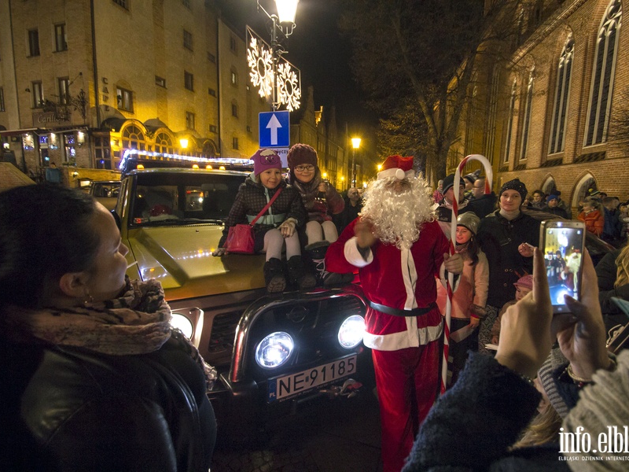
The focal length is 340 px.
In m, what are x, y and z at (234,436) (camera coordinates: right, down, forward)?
(-0.48, 1.22, 2.08)

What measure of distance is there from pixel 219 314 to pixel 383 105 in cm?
1562

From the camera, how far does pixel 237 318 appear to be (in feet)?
7.54

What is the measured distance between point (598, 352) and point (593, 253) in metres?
2.74

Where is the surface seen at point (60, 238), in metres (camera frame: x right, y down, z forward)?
(-0.64, 0.01, 0.89)

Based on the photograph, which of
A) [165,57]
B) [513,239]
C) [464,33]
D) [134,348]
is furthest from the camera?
[165,57]

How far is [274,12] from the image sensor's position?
6285mm

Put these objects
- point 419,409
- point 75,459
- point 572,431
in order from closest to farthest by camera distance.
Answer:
1. point 572,431
2. point 75,459
3. point 419,409

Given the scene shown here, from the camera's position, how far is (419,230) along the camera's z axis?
230 centimetres

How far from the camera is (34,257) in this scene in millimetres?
851

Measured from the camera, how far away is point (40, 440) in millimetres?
776

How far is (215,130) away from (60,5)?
10501 mm

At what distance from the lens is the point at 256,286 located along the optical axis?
2.46 meters

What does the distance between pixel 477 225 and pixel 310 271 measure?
1722 millimetres

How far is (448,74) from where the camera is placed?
13715mm

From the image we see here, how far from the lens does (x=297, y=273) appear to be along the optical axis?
2575mm

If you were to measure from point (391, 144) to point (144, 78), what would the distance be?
47.2ft

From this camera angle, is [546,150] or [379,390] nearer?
[379,390]

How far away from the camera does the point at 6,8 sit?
61.6 ft

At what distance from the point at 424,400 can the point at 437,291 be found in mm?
870

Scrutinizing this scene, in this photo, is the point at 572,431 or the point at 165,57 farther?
the point at 165,57

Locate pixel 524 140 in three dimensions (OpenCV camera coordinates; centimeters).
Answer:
(1259, -573, 1984)
